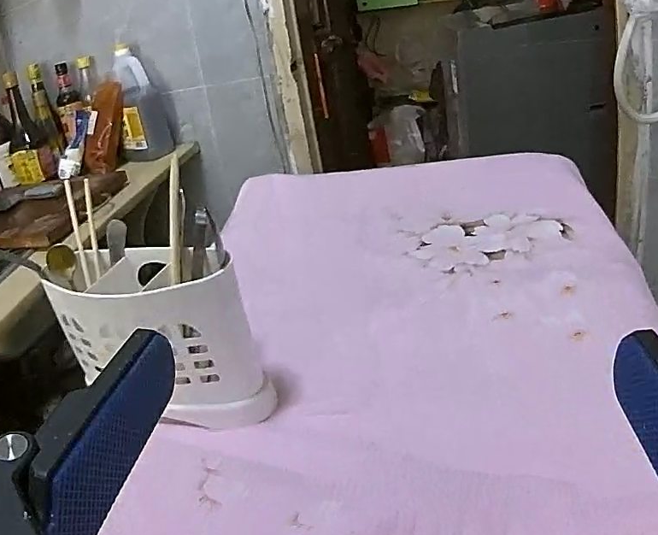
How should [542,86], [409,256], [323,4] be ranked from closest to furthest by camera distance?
[409,256], [542,86], [323,4]

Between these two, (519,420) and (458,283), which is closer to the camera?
(519,420)

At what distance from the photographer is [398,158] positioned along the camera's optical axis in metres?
1.95

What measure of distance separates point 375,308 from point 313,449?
0.583 feet

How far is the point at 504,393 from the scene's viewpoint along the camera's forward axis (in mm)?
370

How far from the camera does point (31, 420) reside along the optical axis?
0.91m

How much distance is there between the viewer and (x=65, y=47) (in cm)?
105.6

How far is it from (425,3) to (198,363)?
2.03 m

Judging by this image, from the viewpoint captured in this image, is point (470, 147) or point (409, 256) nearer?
point (409, 256)

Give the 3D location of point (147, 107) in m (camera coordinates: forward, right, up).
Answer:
(1.015, -0.386, 0.319)

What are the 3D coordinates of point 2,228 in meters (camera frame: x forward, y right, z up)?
(0.798, -0.579, 0.044)

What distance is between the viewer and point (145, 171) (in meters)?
1.00

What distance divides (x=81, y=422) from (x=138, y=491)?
0.28 m

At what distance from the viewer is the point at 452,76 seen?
1421 millimetres

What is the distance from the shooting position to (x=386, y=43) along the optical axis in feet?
6.76

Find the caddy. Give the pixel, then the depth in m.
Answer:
(164, 318), 0.356 m

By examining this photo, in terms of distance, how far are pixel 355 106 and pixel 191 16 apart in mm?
922

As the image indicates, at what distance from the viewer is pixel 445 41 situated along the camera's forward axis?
143.6cm
